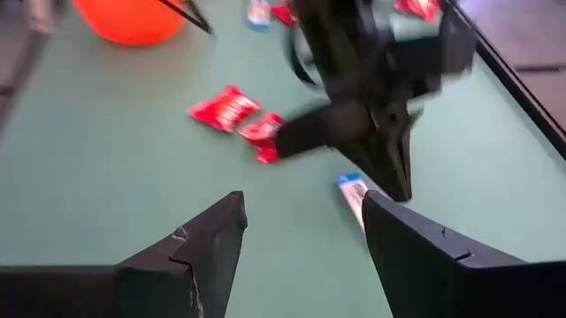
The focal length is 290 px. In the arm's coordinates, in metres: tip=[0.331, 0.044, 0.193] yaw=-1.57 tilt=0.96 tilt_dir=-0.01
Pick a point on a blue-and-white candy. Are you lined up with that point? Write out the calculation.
Blue-and-white candy: at (355, 194)
Where the gripper would land if it went straight down: (289, 297)
Offset right in the picture ~ 0.078 m
Offset up in the picture ~ 0.110 m
Picture right, in the arm's axes = (cos(yaw), sin(yaw)) = (cos(-1.57), sin(-1.57)) = (0.001, -1.000)
Picture up, in the arm's axes = (-sin(yaw), cos(yaw)) = (1.000, 0.001)
Move = offset right * picture right + offset up * picture up = 0.078 * (0.001, -1.000) + 0.110 * (1.000, 0.001) = (0.110, -0.078) m
New position = tip + move = (0.331, 0.044) + (0.110, -0.078) = (0.441, -0.034) m
Distance to move = sqrt(0.110**2 + (-0.078)**2) = 0.135 m
Lined up (within 0.02 m)? 0.135 >= 0.02, so no
